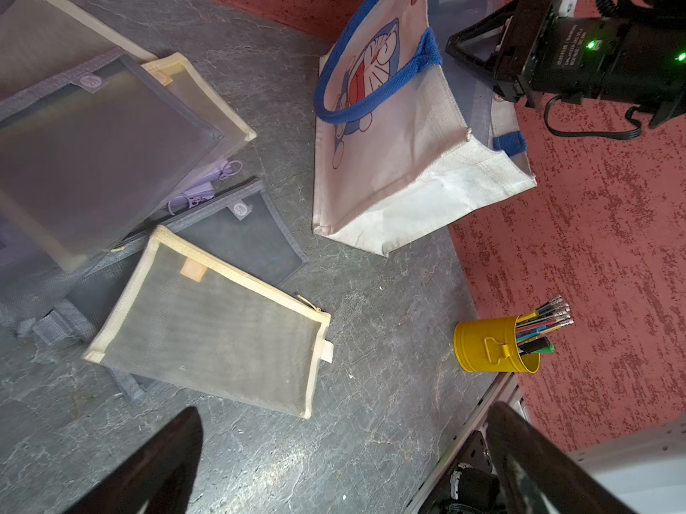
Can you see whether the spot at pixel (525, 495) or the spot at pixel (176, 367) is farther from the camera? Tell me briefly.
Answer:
It's the spot at pixel (176, 367).
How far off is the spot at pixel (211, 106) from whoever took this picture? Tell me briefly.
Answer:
About 335 mm from the camera.
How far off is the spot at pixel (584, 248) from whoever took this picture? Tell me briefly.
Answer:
The spot at pixel (584, 248) sits about 538 mm away.
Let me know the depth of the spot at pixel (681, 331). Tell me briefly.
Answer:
469 mm or so.
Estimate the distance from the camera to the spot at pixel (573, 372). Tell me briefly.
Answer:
It's roughly 593 mm from the lens.
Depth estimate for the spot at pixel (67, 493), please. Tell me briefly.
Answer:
Somewhere near 214 mm.
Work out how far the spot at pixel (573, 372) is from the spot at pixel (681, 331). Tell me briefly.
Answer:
About 184 mm.
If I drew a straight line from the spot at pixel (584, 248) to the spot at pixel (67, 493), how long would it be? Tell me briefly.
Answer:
Estimated: 754 mm.
